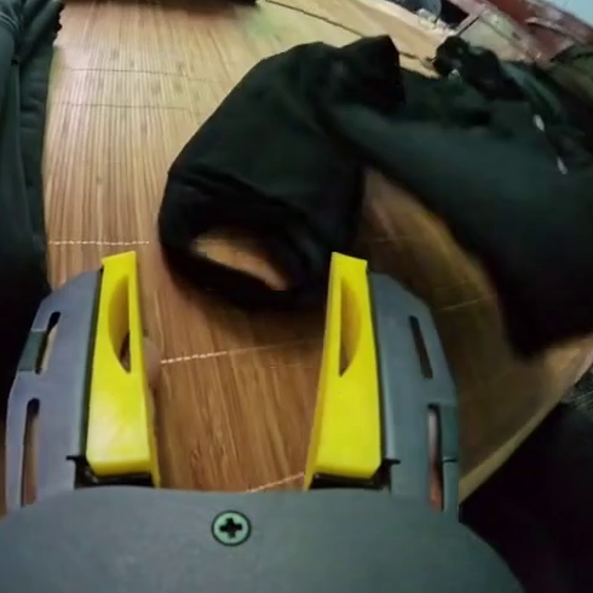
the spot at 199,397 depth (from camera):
0.158 metres
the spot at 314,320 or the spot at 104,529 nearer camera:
the spot at 104,529
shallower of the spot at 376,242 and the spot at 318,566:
the spot at 318,566
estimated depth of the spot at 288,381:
0.184 metres
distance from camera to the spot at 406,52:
0.739 metres
